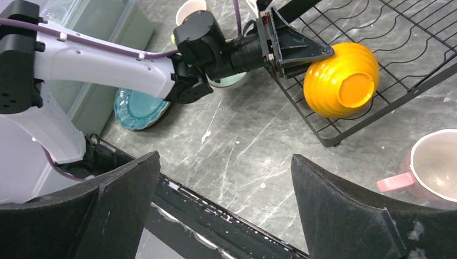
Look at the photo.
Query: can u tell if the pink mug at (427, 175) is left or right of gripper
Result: right
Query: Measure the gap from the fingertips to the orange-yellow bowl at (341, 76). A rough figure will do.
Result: about 0.27 m
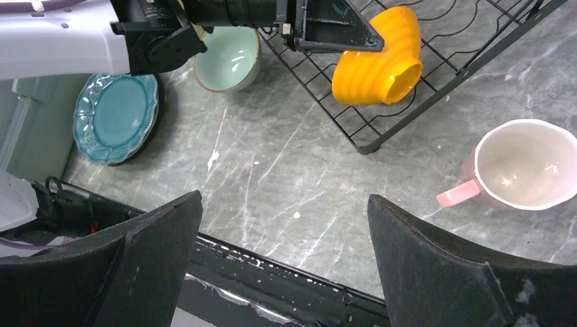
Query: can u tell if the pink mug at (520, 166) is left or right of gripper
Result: right
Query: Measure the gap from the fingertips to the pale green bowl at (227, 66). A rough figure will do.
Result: about 0.40 m
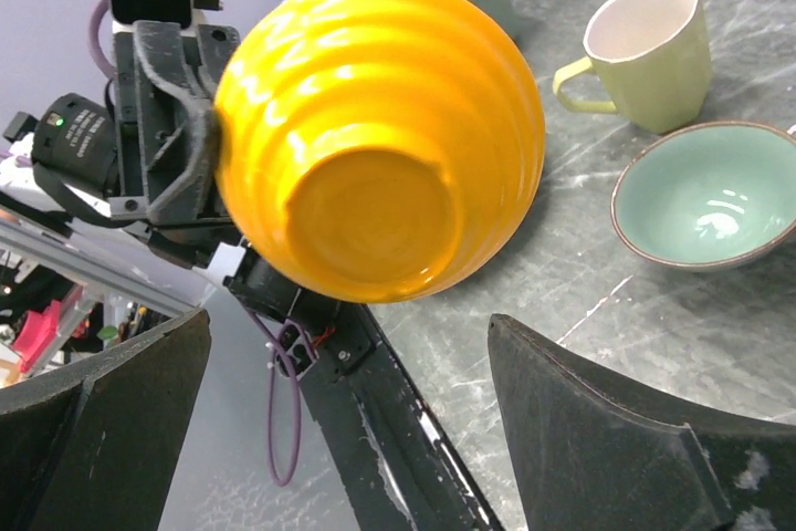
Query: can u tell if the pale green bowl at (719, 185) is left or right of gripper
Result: right
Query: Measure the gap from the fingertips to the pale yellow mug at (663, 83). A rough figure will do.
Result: about 0.38 m
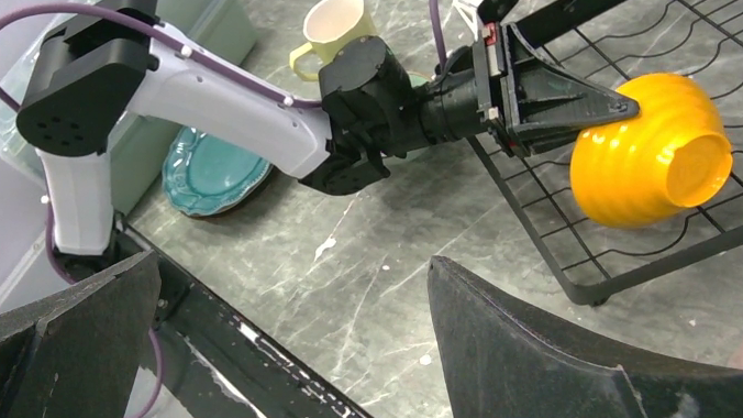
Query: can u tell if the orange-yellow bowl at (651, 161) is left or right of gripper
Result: right
